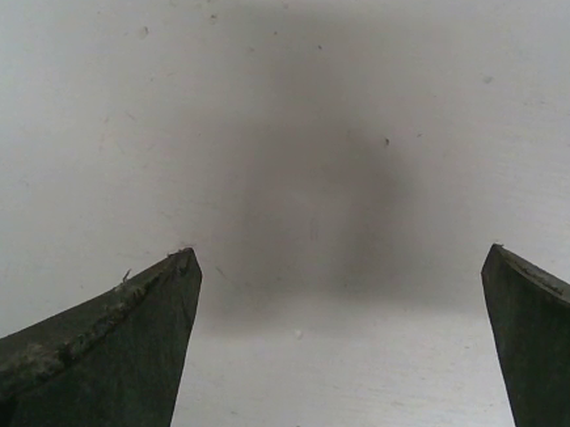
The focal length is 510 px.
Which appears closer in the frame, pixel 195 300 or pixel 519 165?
pixel 195 300

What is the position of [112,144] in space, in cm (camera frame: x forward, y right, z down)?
(19.2, -6.4, -2.6)

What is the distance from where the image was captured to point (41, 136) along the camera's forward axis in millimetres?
194

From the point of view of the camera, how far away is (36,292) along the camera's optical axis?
7.55 inches

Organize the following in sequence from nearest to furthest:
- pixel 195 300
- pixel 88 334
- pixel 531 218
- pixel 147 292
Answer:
pixel 88 334, pixel 147 292, pixel 195 300, pixel 531 218

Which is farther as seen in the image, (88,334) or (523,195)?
(523,195)

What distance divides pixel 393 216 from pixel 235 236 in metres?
0.06

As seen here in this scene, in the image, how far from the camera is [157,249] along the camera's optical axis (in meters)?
0.19

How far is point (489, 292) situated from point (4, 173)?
0.17 m

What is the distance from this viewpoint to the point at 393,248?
0.607ft

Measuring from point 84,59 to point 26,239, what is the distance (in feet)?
0.23

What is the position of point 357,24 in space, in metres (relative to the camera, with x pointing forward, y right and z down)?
(0.189, 0.027, -0.071)

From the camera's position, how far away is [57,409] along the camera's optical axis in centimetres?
7.6

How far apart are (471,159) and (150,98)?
0.12 metres

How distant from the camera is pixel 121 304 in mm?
103

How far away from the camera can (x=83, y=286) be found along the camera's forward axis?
19.1 centimetres

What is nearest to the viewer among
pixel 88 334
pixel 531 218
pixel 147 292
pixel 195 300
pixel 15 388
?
pixel 15 388

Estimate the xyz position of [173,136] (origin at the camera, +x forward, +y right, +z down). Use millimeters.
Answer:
(191, -41, -29)

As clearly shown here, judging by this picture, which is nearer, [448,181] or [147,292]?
[147,292]

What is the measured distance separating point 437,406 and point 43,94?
18.4cm

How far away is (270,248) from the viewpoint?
18.8cm

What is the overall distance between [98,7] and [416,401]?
0.616ft

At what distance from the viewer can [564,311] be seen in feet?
0.32
